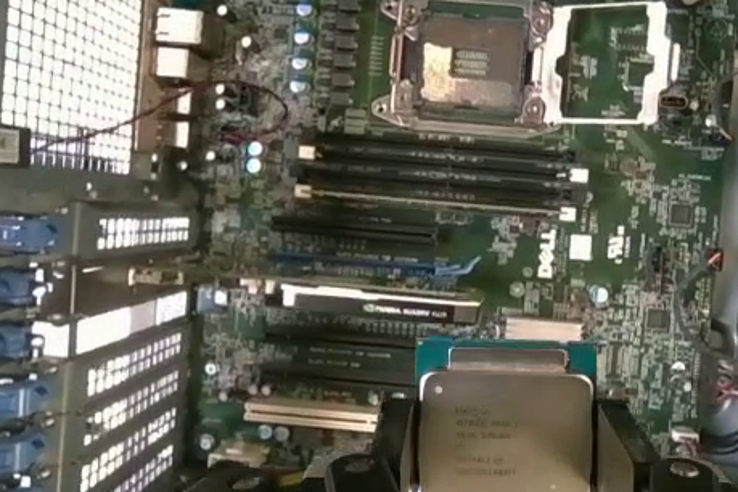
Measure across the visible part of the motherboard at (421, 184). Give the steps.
True size ≈ 28.5 cm
Edges: (201, 170), (718, 205)
Apparent size = √((718 - 201)² + (205 - 170)²) = 518 px
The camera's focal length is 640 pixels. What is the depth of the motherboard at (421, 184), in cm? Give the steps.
Distance = focal length × true size / apparent size = 640 × 28.5 / 518 = 35.2 cm
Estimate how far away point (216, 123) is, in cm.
34.6
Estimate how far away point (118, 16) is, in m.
0.292
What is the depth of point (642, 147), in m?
0.348
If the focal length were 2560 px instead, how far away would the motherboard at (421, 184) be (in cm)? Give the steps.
Distance = focal length × true size / apparent size = 2560 × 28.5 / 518 = 140.8 cm
